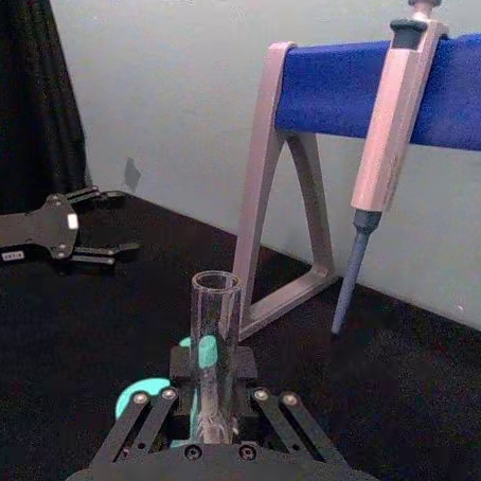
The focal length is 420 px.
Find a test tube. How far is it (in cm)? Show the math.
Pixel: (212, 401)
Endpoints: (190, 356), (235, 358)
Apparent size = √((235 - 190)² + (358 - 356)²) = 45 px
Physical size ≈ 1.5 cm
Depth = focal length × physical size / apparent size = 420 × 1.5 / 45 = 14.0 cm
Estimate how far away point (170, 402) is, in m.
0.131
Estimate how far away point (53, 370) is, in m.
0.400
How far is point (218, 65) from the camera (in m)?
0.569
